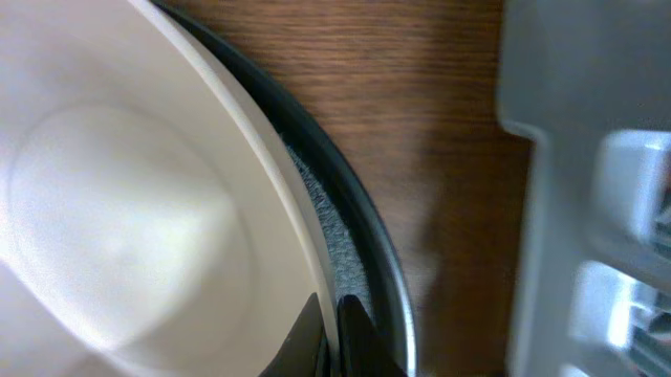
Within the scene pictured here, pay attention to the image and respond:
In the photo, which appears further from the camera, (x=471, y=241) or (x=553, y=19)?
(x=471, y=241)

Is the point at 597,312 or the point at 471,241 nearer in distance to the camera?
the point at 597,312

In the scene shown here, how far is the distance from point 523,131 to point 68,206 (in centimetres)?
17.8

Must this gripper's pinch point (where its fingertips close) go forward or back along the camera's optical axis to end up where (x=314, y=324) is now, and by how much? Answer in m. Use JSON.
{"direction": "back", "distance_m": 0.022}

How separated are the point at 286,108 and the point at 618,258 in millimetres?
125

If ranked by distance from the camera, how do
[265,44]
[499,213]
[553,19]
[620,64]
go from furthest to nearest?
[499,213] > [265,44] > [553,19] > [620,64]

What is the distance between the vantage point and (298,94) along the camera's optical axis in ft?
0.49

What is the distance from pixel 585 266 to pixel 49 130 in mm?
186

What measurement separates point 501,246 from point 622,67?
0.334ft

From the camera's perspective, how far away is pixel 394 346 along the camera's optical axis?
16.7 cm

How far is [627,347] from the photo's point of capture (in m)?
0.11

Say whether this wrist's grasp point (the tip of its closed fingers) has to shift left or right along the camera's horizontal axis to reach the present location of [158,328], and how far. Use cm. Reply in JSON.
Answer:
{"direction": "left", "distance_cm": 6.8}

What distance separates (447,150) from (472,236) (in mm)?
46

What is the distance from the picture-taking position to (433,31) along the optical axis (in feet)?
0.48

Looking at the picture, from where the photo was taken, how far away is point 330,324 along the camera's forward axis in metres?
0.08

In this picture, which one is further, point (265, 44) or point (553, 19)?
point (265, 44)

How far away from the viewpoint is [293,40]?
14.5 cm

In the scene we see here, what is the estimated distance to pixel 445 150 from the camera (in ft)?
0.52

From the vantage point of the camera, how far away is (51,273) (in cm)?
13.3

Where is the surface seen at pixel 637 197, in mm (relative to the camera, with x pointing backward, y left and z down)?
(-95, -86, 3)

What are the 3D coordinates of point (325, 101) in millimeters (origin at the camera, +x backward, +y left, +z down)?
(-152, 3, -39)

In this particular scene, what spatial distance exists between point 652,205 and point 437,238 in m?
0.09

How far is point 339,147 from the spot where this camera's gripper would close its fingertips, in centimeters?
8.2

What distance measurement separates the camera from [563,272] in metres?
0.12

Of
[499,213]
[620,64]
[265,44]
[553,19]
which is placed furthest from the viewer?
[499,213]

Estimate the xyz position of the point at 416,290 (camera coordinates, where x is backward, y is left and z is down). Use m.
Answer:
(-0.176, -0.044, 0.053)

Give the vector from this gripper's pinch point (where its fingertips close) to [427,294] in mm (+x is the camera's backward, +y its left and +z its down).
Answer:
(-82, -49, 21)
